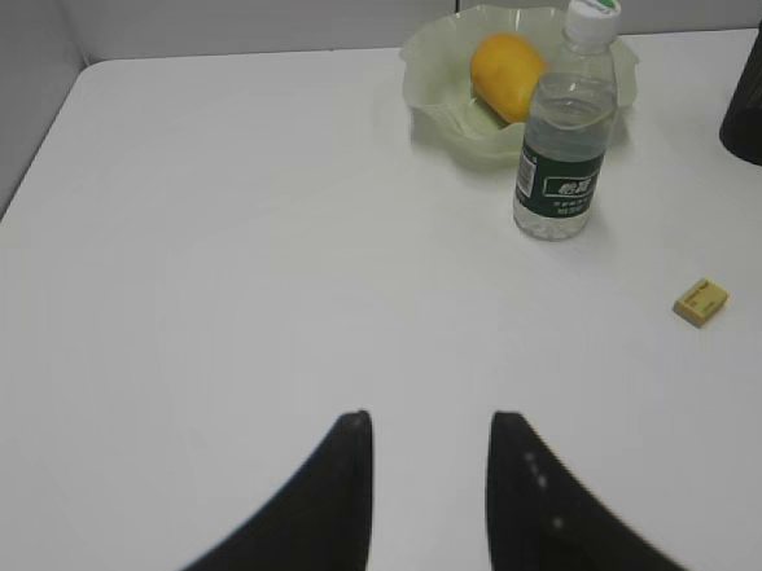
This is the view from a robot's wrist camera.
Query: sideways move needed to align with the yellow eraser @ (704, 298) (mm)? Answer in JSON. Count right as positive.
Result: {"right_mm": 193}
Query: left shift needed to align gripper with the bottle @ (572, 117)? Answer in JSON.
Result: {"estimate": false}
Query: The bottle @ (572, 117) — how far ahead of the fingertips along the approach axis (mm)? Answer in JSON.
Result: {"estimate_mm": 329}
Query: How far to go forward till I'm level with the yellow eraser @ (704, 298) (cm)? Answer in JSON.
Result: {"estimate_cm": 30.8}
